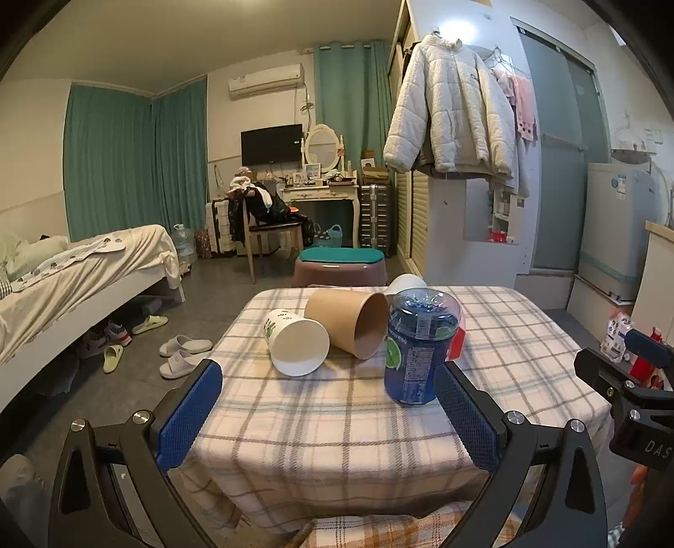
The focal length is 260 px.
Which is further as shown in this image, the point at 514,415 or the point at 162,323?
the point at 162,323

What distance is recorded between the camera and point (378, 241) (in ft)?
8.039

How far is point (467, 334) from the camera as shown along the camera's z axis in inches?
13.93

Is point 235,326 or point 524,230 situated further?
point 524,230

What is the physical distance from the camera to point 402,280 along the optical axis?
0.392m

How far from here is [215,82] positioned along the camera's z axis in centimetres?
231.6

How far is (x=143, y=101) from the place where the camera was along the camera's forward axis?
2219 millimetres

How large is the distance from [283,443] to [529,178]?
161.2 cm

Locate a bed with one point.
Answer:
(84, 274)

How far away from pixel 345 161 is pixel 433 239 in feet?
5.641

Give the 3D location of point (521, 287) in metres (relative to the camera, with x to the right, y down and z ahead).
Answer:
(1.228, -0.008, 1.304)

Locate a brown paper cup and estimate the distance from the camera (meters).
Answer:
(350, 325), 0.291 meters

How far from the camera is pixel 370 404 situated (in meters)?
0.253

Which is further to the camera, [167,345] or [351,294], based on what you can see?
[167,345]

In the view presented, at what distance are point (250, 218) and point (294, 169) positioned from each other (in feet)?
3.664

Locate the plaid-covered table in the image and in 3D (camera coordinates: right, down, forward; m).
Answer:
(337, 422), at (0.010, 0.132, 0.233)

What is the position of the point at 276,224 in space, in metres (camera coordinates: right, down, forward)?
(-0.383, -0.487, 1.899)

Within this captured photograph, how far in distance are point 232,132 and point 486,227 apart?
288.8 centimetres

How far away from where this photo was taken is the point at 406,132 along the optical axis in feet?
2.940

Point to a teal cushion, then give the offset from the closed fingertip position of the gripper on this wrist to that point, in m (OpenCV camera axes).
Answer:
[341, 255], offset (0.051, -0.156, 0.812)

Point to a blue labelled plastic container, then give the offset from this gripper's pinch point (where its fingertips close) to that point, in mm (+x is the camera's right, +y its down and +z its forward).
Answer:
[421,346], offset (83, 16, 82)

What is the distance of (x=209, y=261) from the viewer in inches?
106.30
